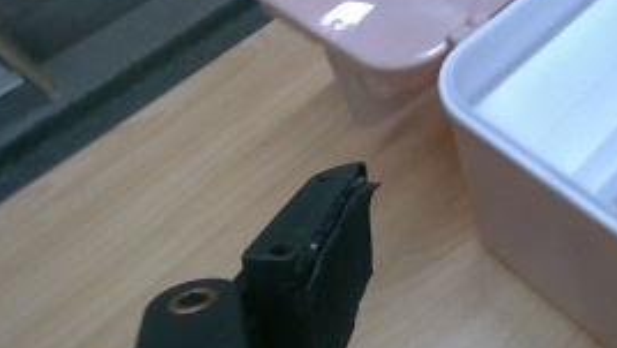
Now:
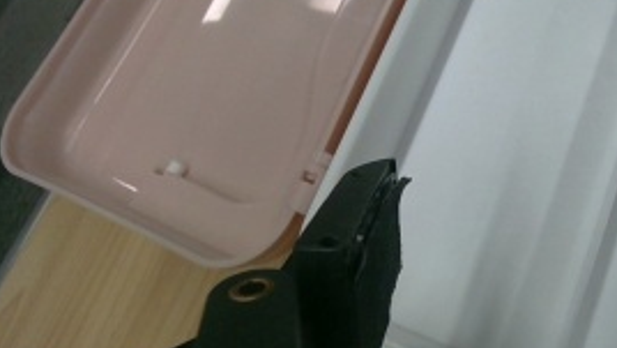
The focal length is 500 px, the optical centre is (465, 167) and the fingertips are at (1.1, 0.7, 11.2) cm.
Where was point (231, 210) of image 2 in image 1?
[382, 51]
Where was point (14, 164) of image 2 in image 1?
out of view
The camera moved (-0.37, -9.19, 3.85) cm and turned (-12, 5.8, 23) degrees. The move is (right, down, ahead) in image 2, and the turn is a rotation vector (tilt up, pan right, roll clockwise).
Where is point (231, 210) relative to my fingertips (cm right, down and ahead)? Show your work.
Match in image 1: (382, 51)
Lens distortion: small
Corrected for the turn = (382, 51) rotated by (12, -5.8, -23) degrees = (258, -11)
Shift in y = -11 − 210 = -221 px
Pixels from centre = -11 − 167 = -178 px
Depth = (focal length × move down − pixels from centre × move ahead) ÷ shift = (500 × (-9.19) − (-178) × 3.85) ÷ (-221) = (-4595 − (-685.3)) ÷ (-221) = -3909.7 ÷ (-221) = 17.7 cm
Right of the camera = (x − centre x) × depth ÷ focal length = (231 − 465) × 17.7 ÷ 500 = -8.3 cm
Down from the camera = (y − centre y) × depth ÷ focal length = (210 − 167) × 17.7 ÷ 500 = 1.5 cm
From the fingertips = (right, down, depth) − fingertips = (-8.3, 1.5, 17.7) − (1.1, 0.7, 11.2) = (-9.4, 0.8, 6.5) cm
Is that point where the fingertips would close? no
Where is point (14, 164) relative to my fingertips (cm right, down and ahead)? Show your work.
Match in image 1: out of view, so can't triangulate
Depth ≈ 19.6 cm
Right of the camera ≈ -17.9 cm
Down from the camera ≈ -0.1 cm
From the fingertips = (right, down, depth) − fingertips = (-17.9, -0.1, 19.6) − (1.1, 0.7, 11.2) = (-19.0, -0.8, 8.4) cm
Is that point where the fingertips would close? no
